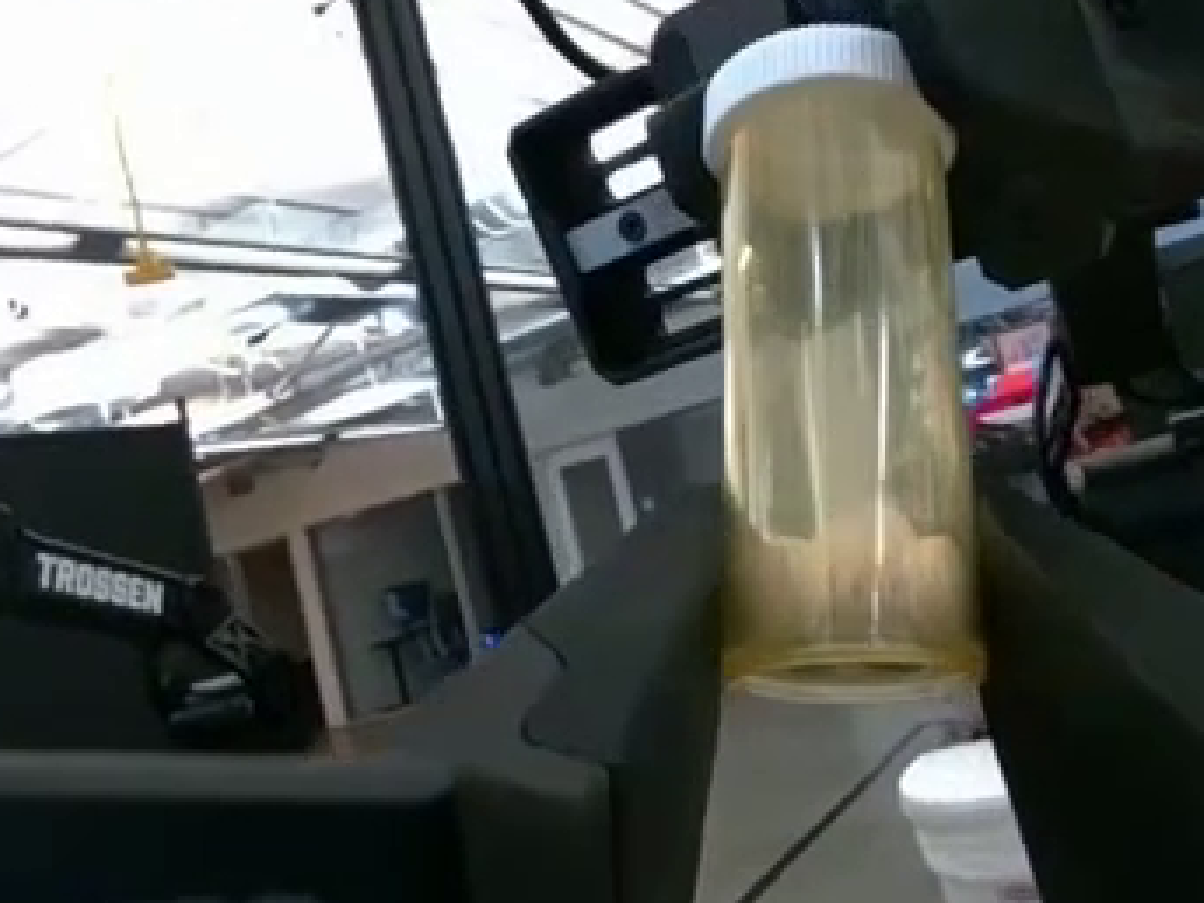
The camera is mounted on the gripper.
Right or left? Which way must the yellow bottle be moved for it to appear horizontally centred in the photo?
left
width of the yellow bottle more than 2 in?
No.
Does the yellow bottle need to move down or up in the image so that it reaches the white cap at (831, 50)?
up
